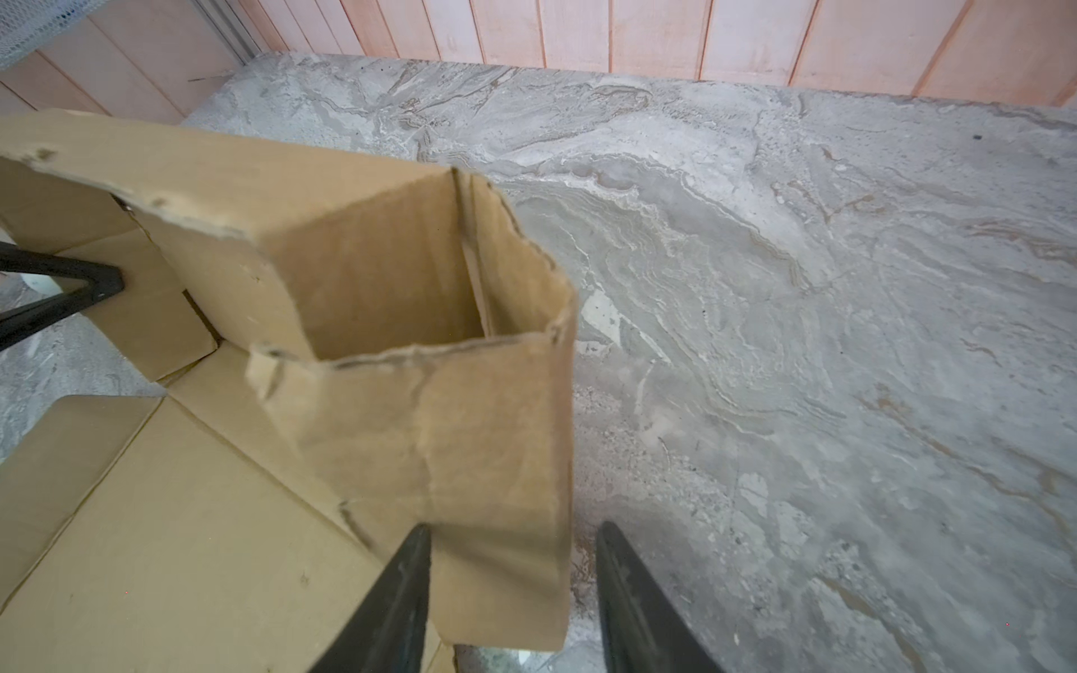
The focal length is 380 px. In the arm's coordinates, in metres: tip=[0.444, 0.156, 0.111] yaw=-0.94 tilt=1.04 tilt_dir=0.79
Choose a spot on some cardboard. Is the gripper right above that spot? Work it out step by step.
Cardboard: pixel (376, 227)
Going straight down, the gripper lands at: (507, 543)
Gap right in the picture ≈ -0.014 m
Gap up in the picture ≈ 0.052 m
Picture right, in the arm's axes = (cos(yaw), sin(yaw)) = (cos(-0.94), sin(-0.94)) = (0.590, -0.808)
Picture up, in the arm's axes = (-sin(yaw), cos(yaw)) = (0.808, 0.590)
Move = gap right × picture right + gap up × picture up = -0.014 × (0.590, -0.808) + 0.052 × (0.808, 0.590) = (0.034, 0.042) m
New position = tip + move = (0.444, 0.156) + (0.034, 0.042) = (0.478, 0.198) m
Distance to move = √(0.034² + 0.042²) = 0.054 m
Lined up (within 0.02 m)? 0.054 ≥ 0.02, so no
